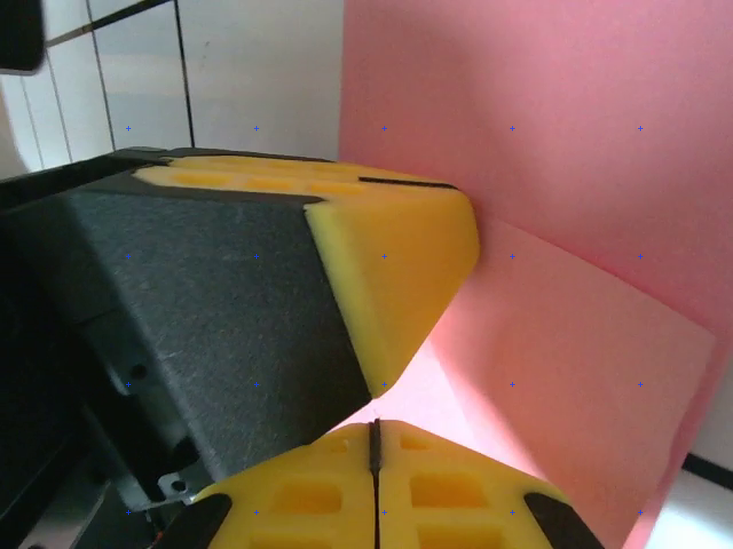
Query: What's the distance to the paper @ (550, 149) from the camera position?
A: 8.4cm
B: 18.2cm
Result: A
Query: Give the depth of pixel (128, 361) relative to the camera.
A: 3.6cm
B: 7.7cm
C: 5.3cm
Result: B
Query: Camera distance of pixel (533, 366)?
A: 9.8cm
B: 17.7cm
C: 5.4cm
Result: A
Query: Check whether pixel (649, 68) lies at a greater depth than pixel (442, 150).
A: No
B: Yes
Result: A
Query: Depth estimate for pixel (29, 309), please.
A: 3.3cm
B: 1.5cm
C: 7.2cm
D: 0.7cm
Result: C
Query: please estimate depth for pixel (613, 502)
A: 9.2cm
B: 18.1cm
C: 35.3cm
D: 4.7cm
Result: A
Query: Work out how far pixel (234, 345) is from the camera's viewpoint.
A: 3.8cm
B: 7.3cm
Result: B
